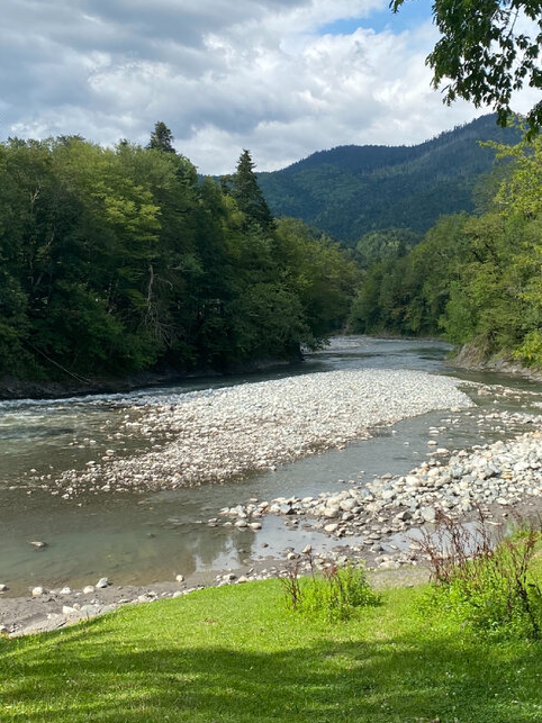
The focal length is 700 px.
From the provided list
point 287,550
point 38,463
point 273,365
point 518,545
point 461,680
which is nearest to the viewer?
point 461,680

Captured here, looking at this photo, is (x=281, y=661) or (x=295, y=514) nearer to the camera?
(x=281, y=661)

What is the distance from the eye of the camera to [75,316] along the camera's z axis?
51001mm

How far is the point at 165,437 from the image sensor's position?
30225mm

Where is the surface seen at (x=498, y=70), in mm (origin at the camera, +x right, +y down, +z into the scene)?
(2353, -3008, 6827)

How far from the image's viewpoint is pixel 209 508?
19.9m

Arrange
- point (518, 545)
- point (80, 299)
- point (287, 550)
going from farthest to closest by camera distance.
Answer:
point (80, 299) > point (287, 550) > point (518, 545)

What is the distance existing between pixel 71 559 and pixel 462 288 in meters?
60.9

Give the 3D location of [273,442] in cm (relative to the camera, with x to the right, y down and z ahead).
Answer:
(15, 307, 2798)

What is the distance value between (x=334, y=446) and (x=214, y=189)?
160 feet

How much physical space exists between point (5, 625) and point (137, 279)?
4760 centimetres

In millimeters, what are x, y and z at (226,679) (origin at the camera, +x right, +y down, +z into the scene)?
(-468, 3439, 8145)

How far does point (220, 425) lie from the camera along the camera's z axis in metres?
32.2

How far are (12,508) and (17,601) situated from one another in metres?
6.52

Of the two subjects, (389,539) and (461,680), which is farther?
(389,539)

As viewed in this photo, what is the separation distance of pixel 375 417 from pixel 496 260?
39.2m

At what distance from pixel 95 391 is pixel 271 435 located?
24108 millimetres

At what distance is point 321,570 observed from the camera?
49.1ft

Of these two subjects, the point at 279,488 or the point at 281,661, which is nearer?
the point at 281,661

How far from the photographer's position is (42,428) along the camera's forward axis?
3258cm

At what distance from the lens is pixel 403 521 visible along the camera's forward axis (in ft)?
58.6

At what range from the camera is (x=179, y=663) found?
341 inches

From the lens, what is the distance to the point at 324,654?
30.4 feet
